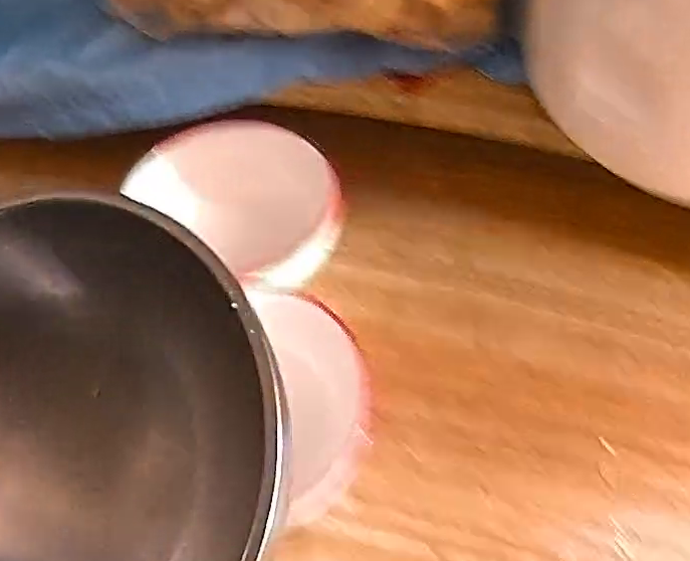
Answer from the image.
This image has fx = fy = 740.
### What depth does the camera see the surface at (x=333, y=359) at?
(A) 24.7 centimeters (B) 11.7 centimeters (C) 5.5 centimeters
(A) 24.7 centimeters

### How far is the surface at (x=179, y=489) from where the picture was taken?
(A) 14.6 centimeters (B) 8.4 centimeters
(A) 14.6 centimeters

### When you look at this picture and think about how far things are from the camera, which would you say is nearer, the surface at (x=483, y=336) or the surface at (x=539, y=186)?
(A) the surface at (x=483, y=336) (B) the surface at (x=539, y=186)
(A) the surface at (x=483, y=336)

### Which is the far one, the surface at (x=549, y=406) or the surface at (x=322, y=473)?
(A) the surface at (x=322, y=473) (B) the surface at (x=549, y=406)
(B) the surface at (x=549, y=406)

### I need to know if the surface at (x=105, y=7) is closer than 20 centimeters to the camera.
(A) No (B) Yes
(A) No

